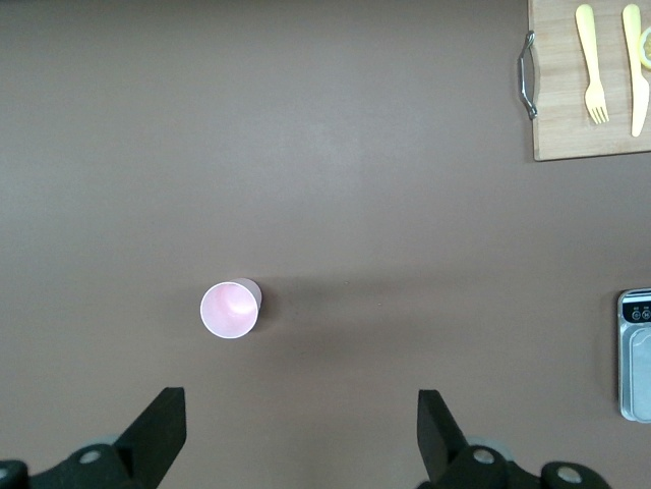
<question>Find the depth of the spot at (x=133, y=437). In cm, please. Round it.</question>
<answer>12 centimeters</answer>
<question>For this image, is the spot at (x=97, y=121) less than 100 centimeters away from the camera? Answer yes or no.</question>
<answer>Yes</answer>
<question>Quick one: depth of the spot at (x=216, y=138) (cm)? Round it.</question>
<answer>57 centimeters</answer>
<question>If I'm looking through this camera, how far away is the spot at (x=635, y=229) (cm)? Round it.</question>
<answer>58 centimeters</answer>
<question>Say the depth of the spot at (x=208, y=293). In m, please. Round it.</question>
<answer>0.52 meters</answer>
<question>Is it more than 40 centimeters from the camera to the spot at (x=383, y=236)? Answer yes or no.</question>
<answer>Yes</answer>
